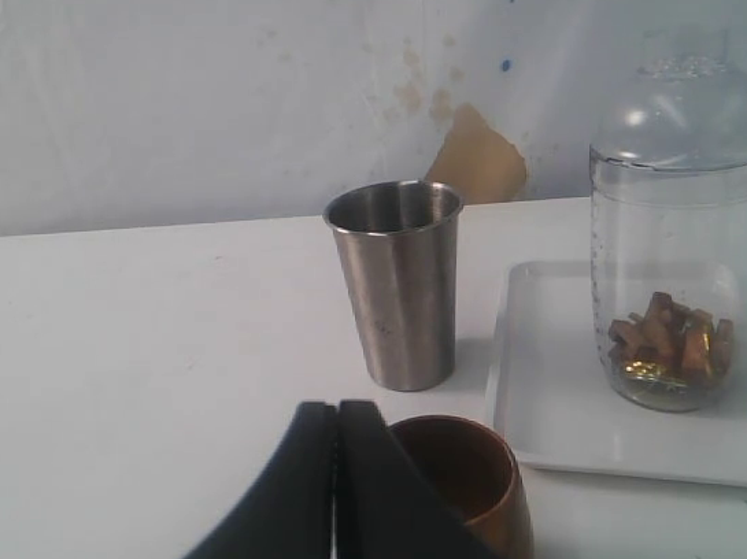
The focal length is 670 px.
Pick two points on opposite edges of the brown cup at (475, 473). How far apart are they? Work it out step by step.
True size: about 6.3 cm
Edges: (431, 415), (532, 547)
Size in the image = sqrt((532 - 431)^2 + (547 - 415)^2) = 166 px
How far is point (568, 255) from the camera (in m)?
0.58
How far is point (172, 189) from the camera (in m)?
0.81
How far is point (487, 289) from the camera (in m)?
0.54
